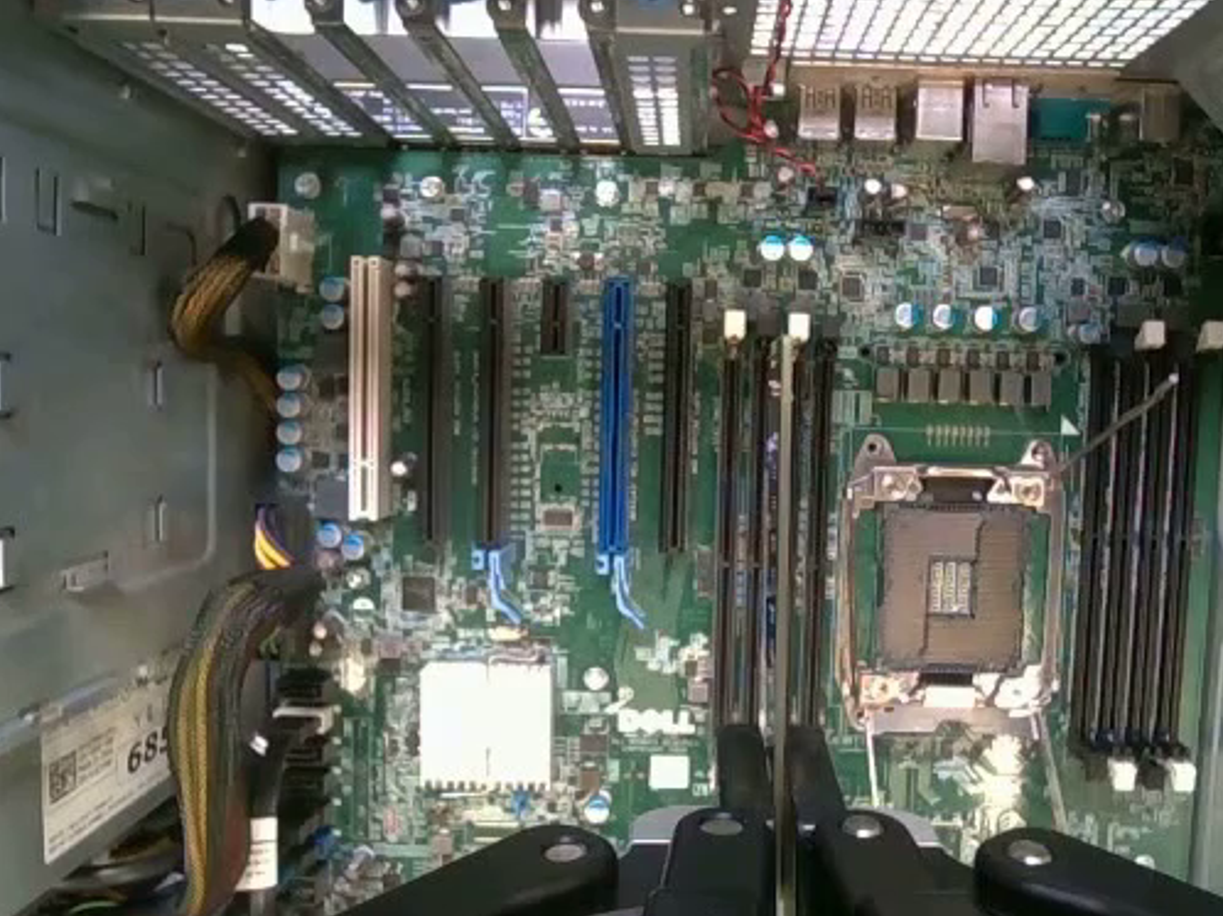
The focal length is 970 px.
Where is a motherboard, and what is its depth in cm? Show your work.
Pixel: (585, 379)
Opposite edges: (283, 513), (1214, 483)
Apparent size = sqrt((1214 - 283)**2 + (513 - 483)**2) = 931 px
Physical size ~ 31.4 cm
Depth = focal length * physical size / apparent size = 970 * 31.4 / 931 = 32.7 cm
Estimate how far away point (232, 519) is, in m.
0.31
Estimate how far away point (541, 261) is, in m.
0.33
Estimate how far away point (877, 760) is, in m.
0.34
